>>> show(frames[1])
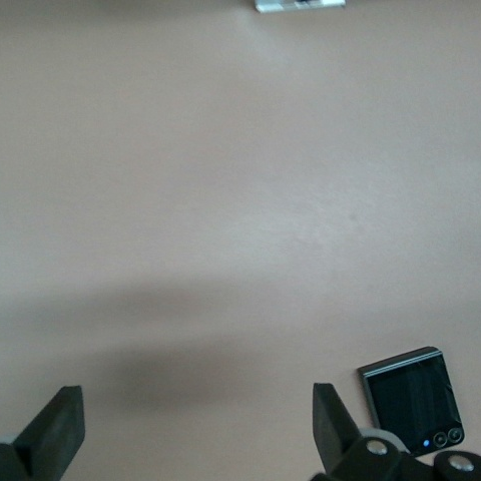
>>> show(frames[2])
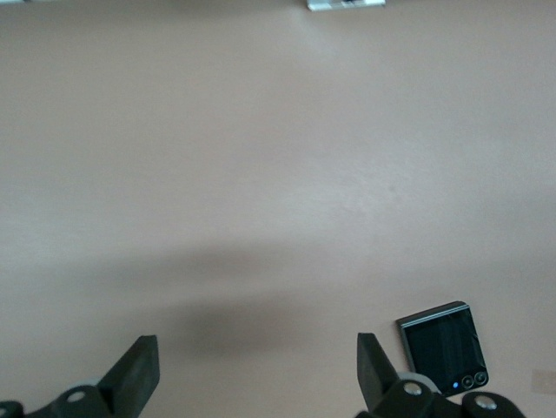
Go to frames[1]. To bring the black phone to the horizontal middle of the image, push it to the left.
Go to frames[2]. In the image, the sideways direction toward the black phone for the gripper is right.
